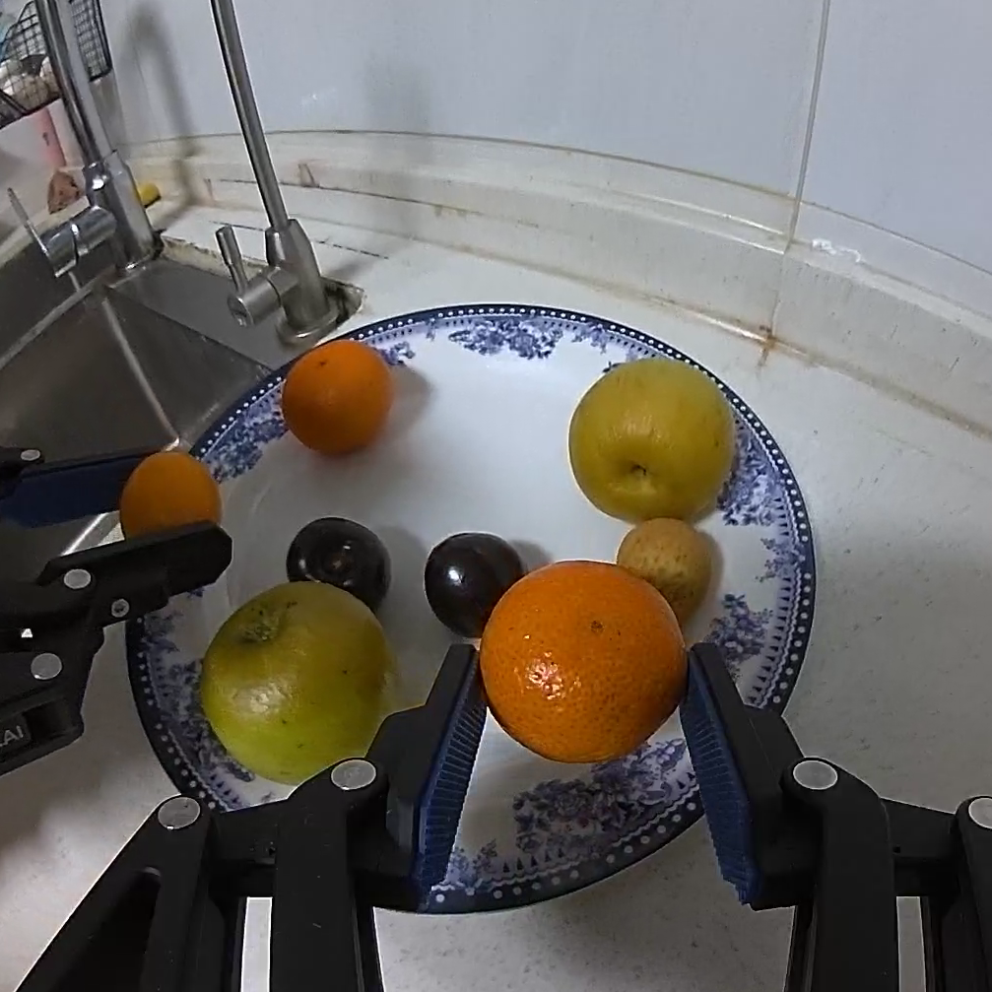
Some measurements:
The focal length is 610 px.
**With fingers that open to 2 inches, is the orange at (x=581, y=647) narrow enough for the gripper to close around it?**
yes

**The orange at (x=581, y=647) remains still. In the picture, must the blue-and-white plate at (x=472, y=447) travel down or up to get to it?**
down

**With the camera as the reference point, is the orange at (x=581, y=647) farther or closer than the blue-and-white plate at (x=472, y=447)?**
closer

